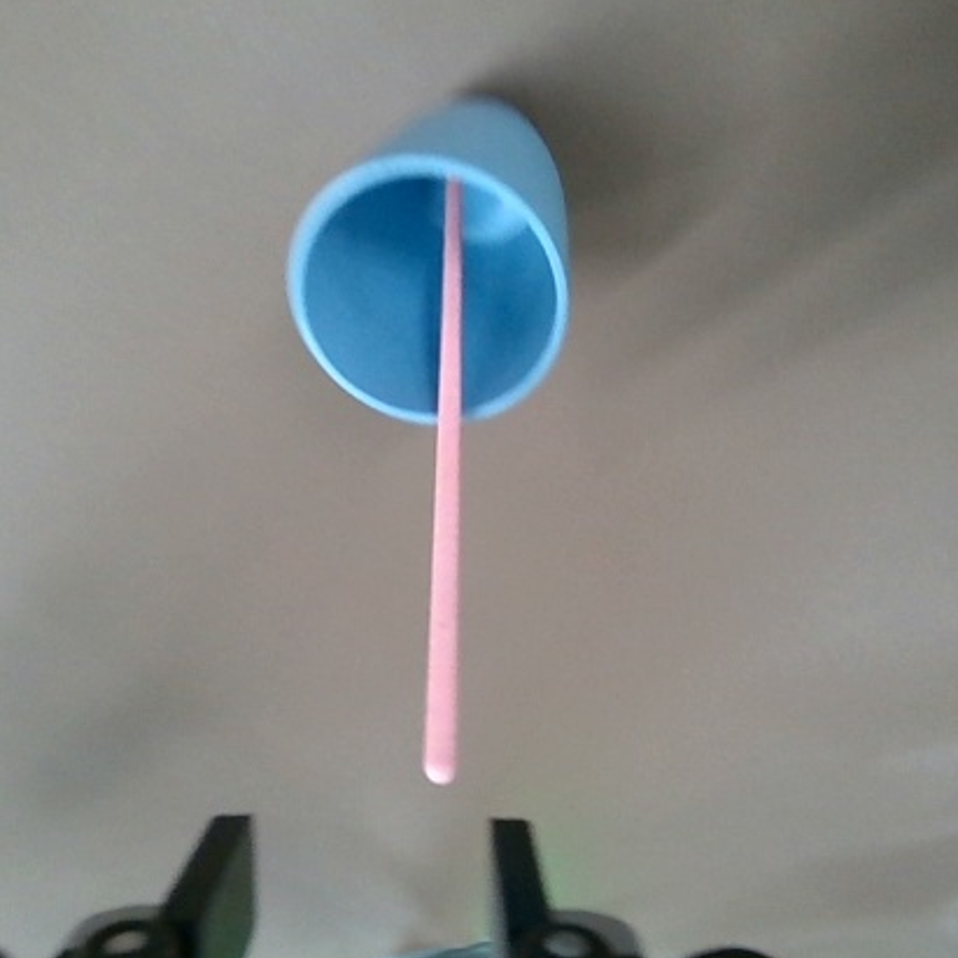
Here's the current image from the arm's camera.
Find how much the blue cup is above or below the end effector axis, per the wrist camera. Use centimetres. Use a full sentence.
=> The up/down offset of the blue cup from the tool axis, in the end effector's frame, is 14.6 centimeters up.
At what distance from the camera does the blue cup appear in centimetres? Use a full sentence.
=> Judging by eye, the blue cup is 30.5 centimeters from the camera.
